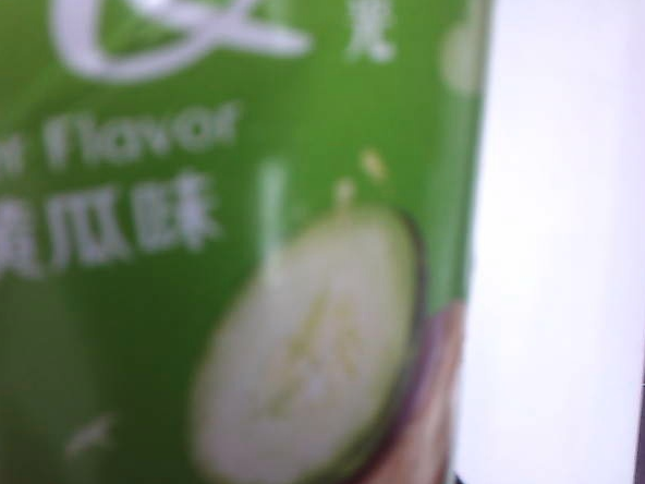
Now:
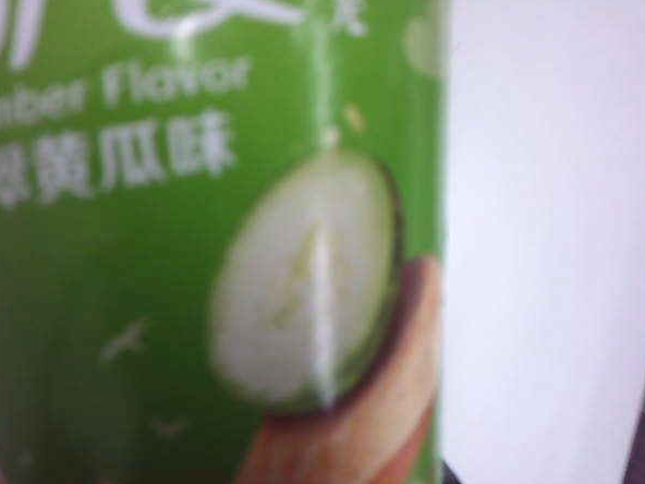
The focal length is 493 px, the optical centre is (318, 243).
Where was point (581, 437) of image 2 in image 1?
[598, 377]
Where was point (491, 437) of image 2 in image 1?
[521, 377]
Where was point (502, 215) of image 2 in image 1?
[503, 220]
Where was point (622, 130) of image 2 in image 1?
[590, 147]
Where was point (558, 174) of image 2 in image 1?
[542, 186]
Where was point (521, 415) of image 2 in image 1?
[543, 361]
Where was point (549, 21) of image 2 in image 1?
[517, 86]
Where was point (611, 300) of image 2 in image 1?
[605, 271]
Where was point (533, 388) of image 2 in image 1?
[549, 340]
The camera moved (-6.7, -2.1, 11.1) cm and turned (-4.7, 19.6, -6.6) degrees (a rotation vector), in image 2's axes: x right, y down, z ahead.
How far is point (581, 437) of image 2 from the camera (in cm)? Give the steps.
Match in image 1: (598, 377)
Lens distortion: small
With the camera's turn undone = (598, 377) rotated by (4.7, -19.6, 6.6) degrees = (390, 340)
Parallax in x = 390 − 581 = -191 px
Pixels from centre = 390 − 318 = 72 px
Depth = (focal length × move right − pixels from centre × move ahead) / parallax = (493 × (-6.7) − 72 × 11.1) / (-191) = (-3303.1 − 799.2) / (-191) = -4102.3 / (-191) = 21.5 cm
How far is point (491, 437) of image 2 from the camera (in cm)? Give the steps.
Match in image 1: (521, 377)
Lens distortion: small
With the camera's turn undone = (521, 377) rotated by (4.7, -19.6, 6.6) degrees = (328, 338)
Parallax in x = 328 − 491 = -163 px
Pixels from centre = 328 − 318 = 10 px
Depth = (focal length × move right − pixels from centre × move ahead) / parallax = (493 × (-6.7) − 10 × 11.1) / (-163) = (-3303.1 − 111) / (-163) = -3414.1 / (-163) = 20.9 cm
